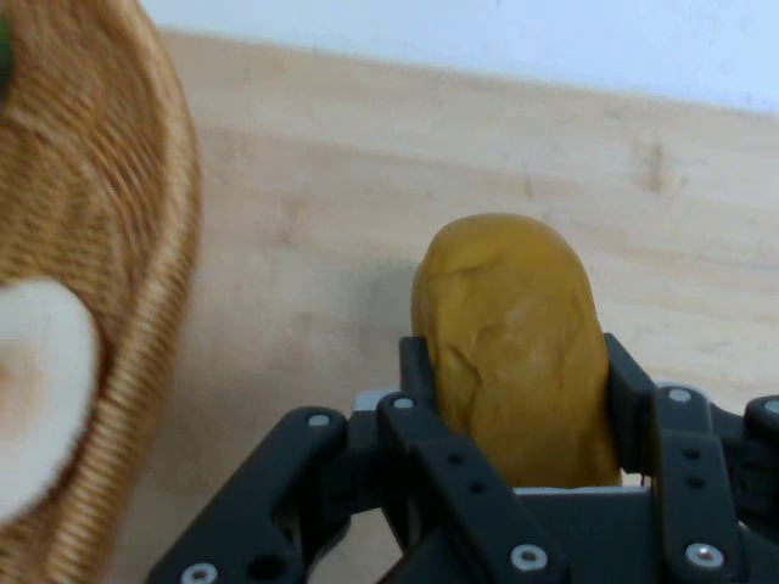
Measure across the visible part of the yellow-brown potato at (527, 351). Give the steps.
True span: about 4.0 cm
Edges: (431, 363), (604, 343)
Span in the image = sqrt((604 - 431)^2 + (363 - 343)^2) = 174 px
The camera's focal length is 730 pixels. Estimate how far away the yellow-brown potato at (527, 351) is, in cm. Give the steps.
Distance from the camera = focal length * true span / span in the image = 730 * 4.0 / 174 = 16.8 cm
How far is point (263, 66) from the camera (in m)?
0.31
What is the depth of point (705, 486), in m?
0.11
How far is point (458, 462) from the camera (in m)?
0.12
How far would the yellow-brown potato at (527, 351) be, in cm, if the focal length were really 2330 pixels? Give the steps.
Distance from the camera = focal length * true span / span in the image = 2330 * 4.0 / 174 = 53.6 cm
